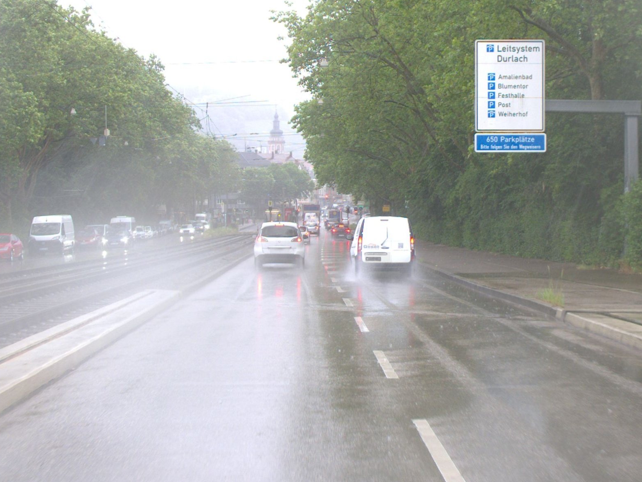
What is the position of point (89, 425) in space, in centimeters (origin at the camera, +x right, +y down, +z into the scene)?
(-174, 138, 1056)

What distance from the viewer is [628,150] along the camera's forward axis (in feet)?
138

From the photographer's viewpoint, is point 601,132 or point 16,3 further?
point 16,3

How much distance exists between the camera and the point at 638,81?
135 feet

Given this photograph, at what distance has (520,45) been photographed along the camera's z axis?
38.3m

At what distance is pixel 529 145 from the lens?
3837 cm

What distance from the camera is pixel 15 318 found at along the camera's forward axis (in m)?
21.7

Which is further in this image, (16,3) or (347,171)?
(16,3)

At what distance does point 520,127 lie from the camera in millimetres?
38371

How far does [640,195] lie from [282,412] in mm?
27143

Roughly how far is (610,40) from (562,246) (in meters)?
8.76

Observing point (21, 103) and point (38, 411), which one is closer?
point (38, 411)

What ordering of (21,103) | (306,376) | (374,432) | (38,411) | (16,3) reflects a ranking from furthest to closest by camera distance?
(16,3) → (21,103) → (306,376) → (38,411) → (374,432)

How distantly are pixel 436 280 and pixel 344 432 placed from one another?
94.4ft

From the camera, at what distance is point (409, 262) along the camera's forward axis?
39.5m

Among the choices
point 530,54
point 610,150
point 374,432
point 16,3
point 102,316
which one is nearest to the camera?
point 374,432

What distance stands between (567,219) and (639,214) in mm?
8451

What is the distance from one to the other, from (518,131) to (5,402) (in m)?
28.8

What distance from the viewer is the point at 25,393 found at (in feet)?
38.6

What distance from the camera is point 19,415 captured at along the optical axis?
11.2 m

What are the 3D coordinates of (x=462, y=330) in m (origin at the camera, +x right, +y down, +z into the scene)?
(3.91, 2.45, 38.73)

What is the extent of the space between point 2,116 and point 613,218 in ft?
130

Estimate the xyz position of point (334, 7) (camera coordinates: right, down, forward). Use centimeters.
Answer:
(62, -1027, 6200)
